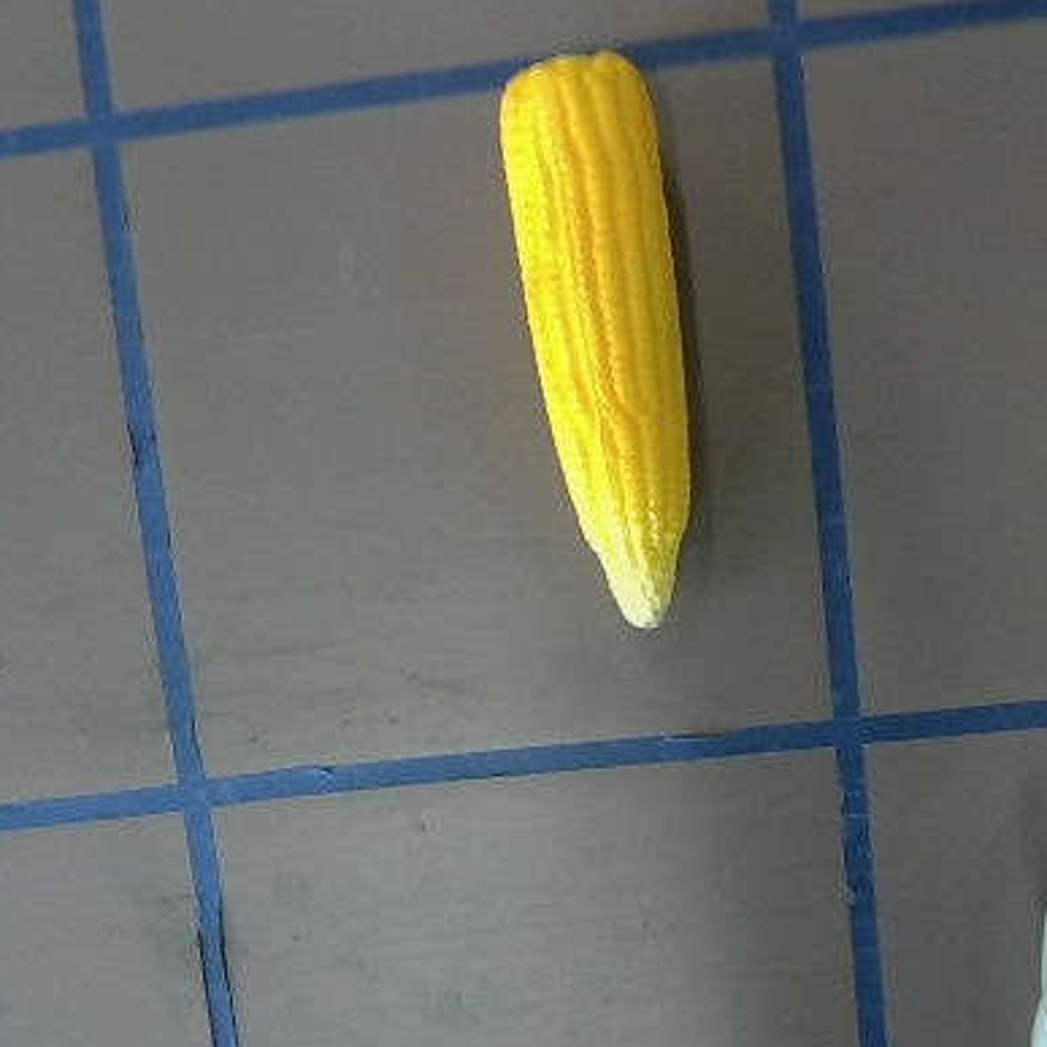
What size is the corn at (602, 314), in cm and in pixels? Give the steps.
Physical size ≈ 18.6 cm
Edge pixels: (567, 56), (646, 625)
Apparent size = √((646 - 567)² + (625 - 56)²) = 574 px
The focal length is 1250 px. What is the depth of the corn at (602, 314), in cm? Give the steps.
Distance = focal length × physical size / apparent size = 1250 × 18.6 / 574 = 40.5 cm
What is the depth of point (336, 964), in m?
0.467
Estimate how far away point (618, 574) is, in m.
0.422
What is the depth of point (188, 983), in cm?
47.1
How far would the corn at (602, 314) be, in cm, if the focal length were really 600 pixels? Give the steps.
Distance = focal length × physical size / apparent size = 600 × 18.6 / 574 = 19.4 cm
